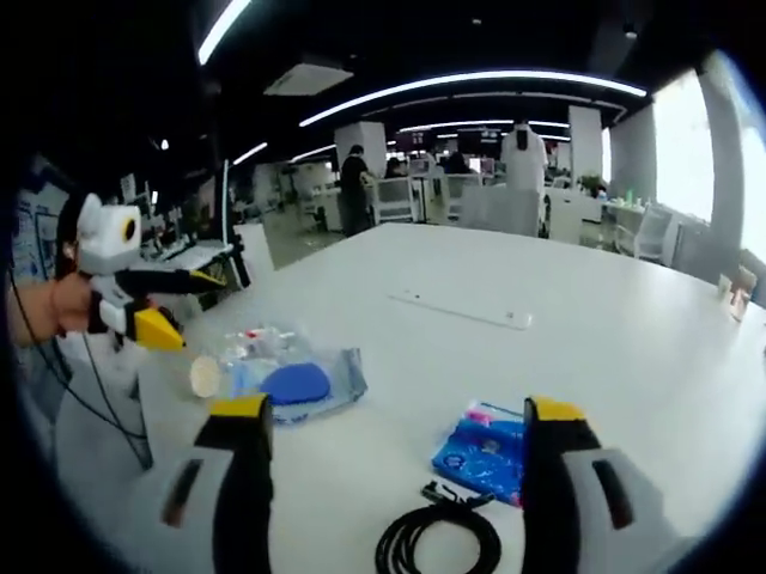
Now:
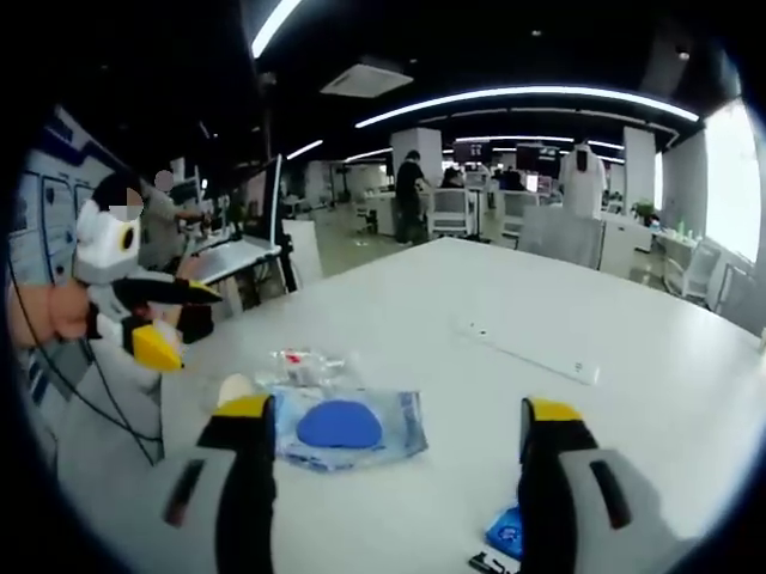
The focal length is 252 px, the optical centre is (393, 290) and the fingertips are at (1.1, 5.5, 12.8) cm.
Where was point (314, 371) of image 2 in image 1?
[269, 343]
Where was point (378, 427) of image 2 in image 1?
[327, 381]
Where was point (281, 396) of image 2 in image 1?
[244, 368]
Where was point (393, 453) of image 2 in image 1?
[340, 400]
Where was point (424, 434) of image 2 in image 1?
[364, 379]
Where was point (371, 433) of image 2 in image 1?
[321, 387]
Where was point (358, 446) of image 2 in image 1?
[311, 399]
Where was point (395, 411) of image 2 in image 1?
[340, 366]
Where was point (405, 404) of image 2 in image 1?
[348, 359]
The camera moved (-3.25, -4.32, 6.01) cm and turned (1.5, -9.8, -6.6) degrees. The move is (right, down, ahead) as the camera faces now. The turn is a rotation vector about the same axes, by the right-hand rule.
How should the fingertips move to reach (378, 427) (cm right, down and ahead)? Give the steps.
Match in image 1: (327, 381)
Lens distortion: too large to triangulate
Estimated depth ≈ 27.8 cm
Right of the camera ≈ -1.8 cm
Down from the camera ≈ 17.0 cm
From the fingertips = (right, down, depth) − fingertips = (-1.8, 17.0, 27.8) − (1.1, 5.5, 12.8) = (-2.9, 11.5, 15.0) cm
Is that point where the fingertips would close? no
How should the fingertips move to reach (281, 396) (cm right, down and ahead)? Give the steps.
Match in image 1: (244, 368)
Lens distortion: too large to triangulate
Estimated depth ≈ 31.2 cm
Right of the camera ≈ -16.0 cm
Down from the camera ≈ 15.2 cm
From the fingertips = (right, down, depth) − fingertips = (-16.0, 15.2, 31.2) − (1.1, 5.5, 12.8) = (-17.1, 9.7, 18.4) cm
Is that point where the fingertips would close? no
